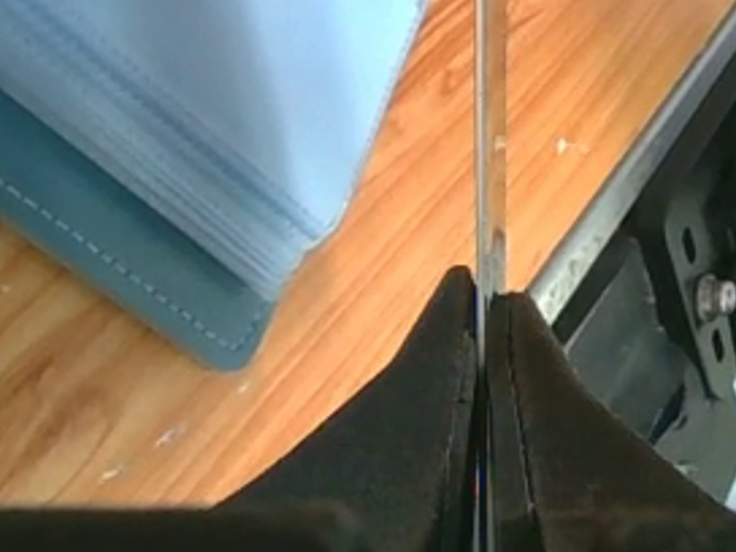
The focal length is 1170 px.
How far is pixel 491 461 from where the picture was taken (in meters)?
0.091

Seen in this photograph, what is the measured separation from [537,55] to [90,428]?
0.453 feet

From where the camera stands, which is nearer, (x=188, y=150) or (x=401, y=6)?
(x=188, y=150)

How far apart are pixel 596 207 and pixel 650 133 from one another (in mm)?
37

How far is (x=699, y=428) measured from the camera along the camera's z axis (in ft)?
1.076

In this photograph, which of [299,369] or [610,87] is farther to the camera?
[610,87]

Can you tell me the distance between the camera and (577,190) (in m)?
0.280

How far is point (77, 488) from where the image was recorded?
17.5 centimetres

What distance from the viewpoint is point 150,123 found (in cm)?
16.3

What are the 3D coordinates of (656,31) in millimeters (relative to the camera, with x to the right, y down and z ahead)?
(80, -67, 311)

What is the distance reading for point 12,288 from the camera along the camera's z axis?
0.165 meters

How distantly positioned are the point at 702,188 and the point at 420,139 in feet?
0.390

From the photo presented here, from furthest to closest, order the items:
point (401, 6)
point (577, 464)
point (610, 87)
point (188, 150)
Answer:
point (610, 87)
point (401, 6)
point (188, 150)
point (577, 464)

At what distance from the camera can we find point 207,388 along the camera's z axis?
192mm

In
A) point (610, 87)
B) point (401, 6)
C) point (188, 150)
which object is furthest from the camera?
point (610, 87)

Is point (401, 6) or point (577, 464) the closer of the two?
point (577, 464)

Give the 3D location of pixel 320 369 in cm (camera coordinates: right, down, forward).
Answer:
(-0.8, 1.6, 21.2)

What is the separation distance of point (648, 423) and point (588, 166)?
7.3 centimetres

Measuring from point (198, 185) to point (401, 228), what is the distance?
0.212ft

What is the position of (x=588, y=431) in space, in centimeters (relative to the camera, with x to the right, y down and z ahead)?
(1.8, 1.2, 9.5)

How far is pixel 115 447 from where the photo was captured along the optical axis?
179 mm

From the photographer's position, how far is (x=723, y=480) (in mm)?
346

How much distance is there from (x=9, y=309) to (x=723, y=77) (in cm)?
24.7
